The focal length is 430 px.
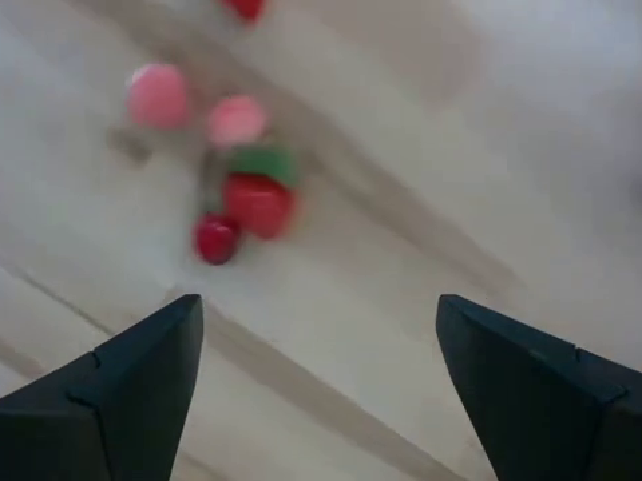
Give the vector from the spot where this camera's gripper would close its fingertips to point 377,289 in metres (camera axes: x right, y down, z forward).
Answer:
(0.024, 0.005, 0.104)

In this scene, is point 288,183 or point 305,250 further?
point 305,250

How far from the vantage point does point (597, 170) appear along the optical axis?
0.213 meters

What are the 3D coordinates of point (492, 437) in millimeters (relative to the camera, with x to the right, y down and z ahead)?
(34, 39, 87)

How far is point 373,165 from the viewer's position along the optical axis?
0.668 feet

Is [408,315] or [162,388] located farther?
[408,315]

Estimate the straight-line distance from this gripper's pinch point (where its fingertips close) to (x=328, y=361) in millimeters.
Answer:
115

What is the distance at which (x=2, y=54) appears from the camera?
18.1 centimetres

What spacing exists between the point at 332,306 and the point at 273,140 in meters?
0.083

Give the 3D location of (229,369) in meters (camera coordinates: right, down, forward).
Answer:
(-0.046, 0.064, 0.213)

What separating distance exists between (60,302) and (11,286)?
0.024 m

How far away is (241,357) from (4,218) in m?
0.129

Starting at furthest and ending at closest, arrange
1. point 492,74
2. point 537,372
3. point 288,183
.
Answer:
1. point 492,74
2. point 288,183
3. point 537,372

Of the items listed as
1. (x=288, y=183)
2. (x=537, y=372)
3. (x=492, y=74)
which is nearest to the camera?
(x=537, y=372)

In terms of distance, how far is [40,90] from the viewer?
0.185 m

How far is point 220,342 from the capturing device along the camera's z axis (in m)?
0.211

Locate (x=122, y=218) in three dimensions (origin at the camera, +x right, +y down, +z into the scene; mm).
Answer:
(-93, -10, 197)

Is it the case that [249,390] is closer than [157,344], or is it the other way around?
[157,344]

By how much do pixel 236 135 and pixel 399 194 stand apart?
80 millimetres

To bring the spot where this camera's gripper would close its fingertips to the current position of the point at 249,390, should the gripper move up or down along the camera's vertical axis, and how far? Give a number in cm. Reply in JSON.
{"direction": "down", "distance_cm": 5.7}

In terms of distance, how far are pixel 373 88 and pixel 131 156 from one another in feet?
0.374

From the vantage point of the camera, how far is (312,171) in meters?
0.201

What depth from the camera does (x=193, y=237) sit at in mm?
189

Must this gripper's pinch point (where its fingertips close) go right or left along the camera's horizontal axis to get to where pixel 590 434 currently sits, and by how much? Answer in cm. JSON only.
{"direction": "right", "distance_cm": 3.5}

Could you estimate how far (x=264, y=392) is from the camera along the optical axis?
0.217m

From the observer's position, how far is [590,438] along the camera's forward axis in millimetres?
64

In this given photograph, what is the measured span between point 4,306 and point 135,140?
103 mm
